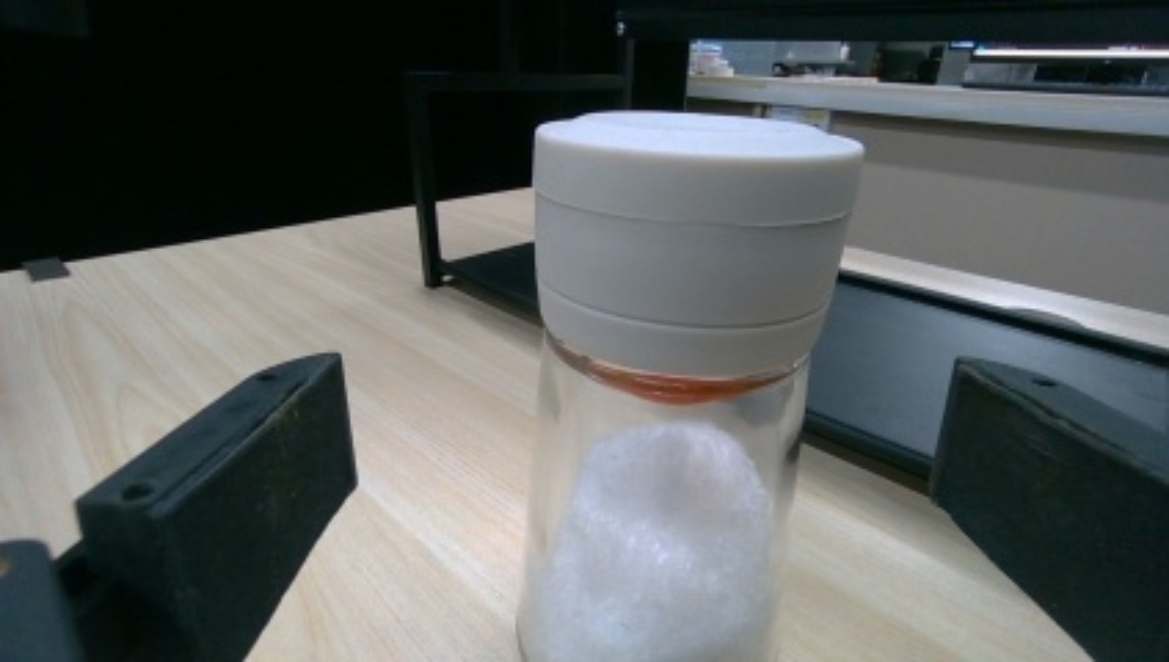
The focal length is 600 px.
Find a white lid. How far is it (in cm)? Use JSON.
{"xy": [696, 202], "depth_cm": 8.7}
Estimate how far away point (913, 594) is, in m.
0.192
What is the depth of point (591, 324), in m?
0.101
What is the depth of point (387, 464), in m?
0.246
